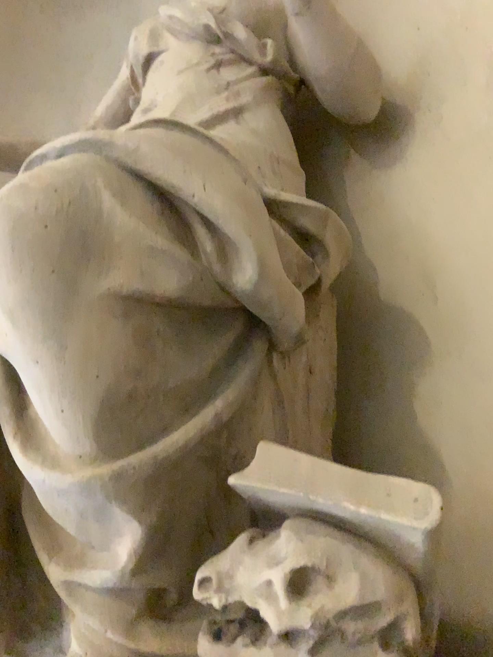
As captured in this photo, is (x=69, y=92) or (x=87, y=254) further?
(x=69, y=92)

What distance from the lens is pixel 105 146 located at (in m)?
1.11

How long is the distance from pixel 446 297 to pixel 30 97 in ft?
8.41

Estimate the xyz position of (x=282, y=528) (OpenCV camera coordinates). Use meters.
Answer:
(0.07, 0.38, 1.03)

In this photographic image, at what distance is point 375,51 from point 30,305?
187 centimetres

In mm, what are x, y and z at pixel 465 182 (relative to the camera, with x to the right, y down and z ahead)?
(671, -446, 1688)

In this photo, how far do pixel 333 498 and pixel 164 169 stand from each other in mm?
701

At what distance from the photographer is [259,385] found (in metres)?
1.38

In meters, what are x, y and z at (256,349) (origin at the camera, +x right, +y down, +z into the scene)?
(0.02, 0.05, 1.31)

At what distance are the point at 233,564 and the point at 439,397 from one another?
0.88 metres

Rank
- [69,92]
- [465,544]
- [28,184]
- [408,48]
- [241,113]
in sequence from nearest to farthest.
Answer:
[28,184] → [465,544] → [241,113] → [408,48] → [69,92]

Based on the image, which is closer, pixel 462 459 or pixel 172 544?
pixel 172 544

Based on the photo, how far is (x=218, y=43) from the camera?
188cm

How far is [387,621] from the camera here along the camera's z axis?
94 centimetres

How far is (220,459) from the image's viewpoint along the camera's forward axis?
1310mm

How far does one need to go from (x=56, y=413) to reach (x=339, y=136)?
172 cm

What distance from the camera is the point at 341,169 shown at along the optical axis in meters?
2.19

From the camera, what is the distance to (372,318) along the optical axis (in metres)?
1.91

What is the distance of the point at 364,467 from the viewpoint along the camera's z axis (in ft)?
5.88

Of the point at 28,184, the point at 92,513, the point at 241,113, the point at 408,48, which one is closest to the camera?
the point at 28,184

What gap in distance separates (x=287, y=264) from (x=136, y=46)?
128 cm

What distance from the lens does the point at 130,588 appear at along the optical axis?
110cm

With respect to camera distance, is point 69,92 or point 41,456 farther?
point 69,92
